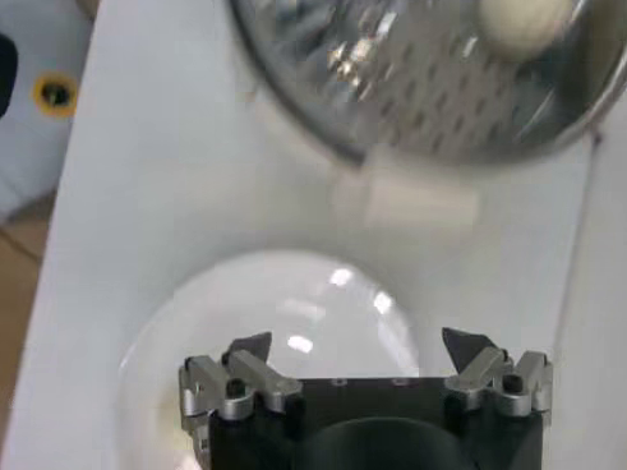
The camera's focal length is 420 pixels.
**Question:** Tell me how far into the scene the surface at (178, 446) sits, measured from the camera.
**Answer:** Roughly 42.4 cm.

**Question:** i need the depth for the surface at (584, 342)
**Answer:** Approximately 49.8 cm.

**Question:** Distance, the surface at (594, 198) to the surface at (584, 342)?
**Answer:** 18.4 cm or so.

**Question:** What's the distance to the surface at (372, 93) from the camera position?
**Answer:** Maybe 30.9 cm.

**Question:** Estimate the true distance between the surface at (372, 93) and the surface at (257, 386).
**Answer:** Approximately 23.0 cm.

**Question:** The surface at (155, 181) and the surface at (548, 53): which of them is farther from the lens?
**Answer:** Probably the surface at (155, 181).

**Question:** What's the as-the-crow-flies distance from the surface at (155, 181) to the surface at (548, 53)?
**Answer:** My estimate is 36.7 cm.

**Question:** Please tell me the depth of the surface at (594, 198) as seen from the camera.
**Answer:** Roughly 51.5 cm.

